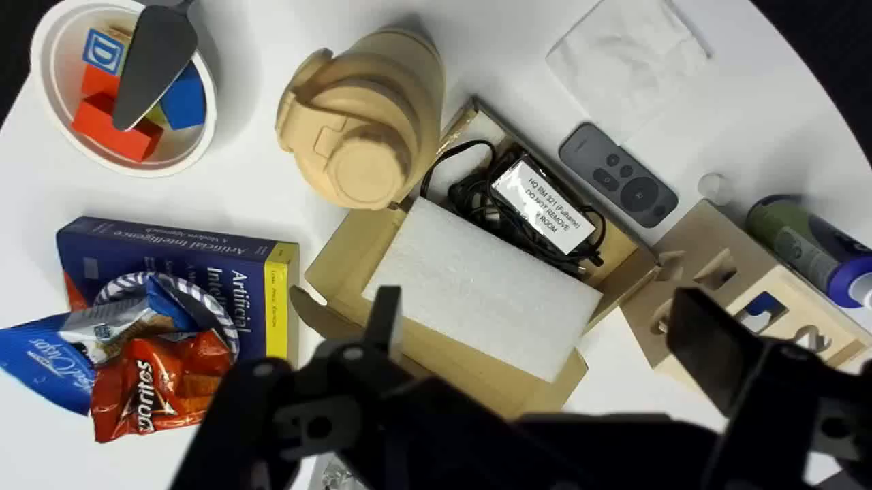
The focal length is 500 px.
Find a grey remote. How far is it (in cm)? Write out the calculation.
Pixel: (595, 157)
Opposite edges: (603, 194), (633, 158)
Apparent size = √((633 − 603)² + (194 − 158)²) = 47 px
Physical size ≈ 4.6 cm
Distance from the camera = focal length × physical size / apparent size = 500 × 4.6 / 47 = 48.9 cm
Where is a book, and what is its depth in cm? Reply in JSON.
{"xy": [243, 267], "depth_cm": 51.0}
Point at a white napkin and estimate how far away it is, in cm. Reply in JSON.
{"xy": [625, 60], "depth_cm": 46.7}
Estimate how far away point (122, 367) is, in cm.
47.5
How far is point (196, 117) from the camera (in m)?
0.459
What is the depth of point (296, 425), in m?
0.111
